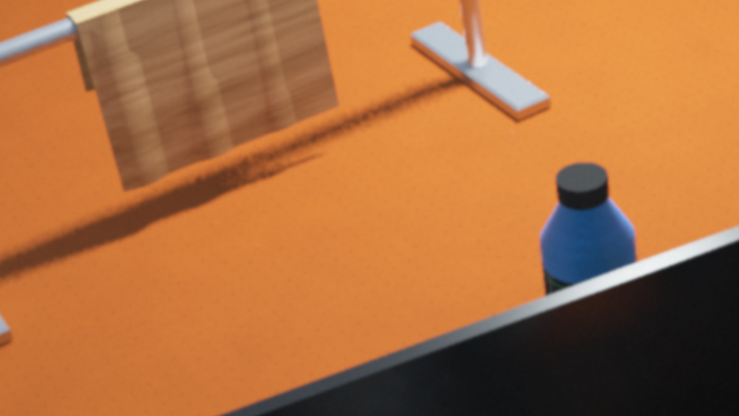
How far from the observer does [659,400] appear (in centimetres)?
90.1

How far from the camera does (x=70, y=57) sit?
1.495m

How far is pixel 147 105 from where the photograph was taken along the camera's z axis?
48.01 inches

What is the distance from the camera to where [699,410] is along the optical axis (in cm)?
91.5

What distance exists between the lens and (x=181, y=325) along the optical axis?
1158 millimetres

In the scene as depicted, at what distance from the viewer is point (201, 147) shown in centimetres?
125.4

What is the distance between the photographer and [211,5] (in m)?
1.213

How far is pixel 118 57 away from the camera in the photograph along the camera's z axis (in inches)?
47.00

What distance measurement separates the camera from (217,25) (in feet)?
4.006
